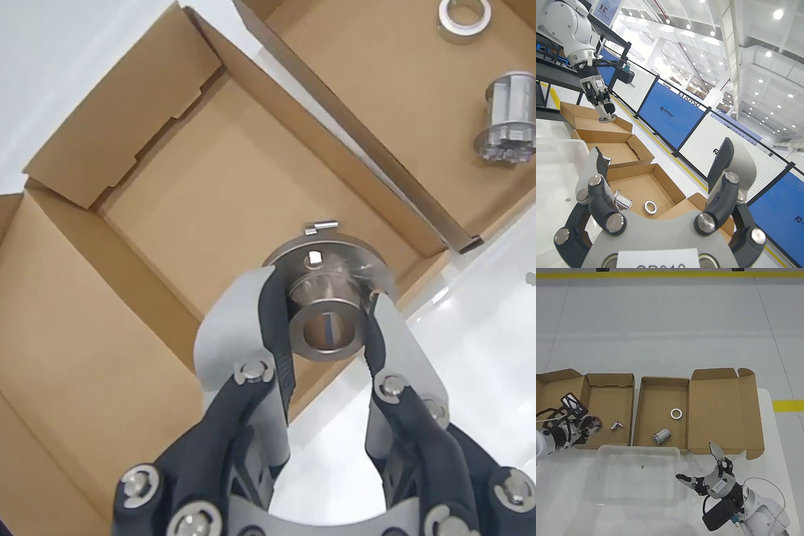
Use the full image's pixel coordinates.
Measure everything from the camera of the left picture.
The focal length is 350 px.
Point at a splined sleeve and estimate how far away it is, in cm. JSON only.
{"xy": [512, 123], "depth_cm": 27.3}
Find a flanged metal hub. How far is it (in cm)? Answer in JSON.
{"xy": [348, 256], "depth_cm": 13.7}
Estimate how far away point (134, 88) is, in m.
0.31
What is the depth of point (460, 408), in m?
0.33
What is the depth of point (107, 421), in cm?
32.1
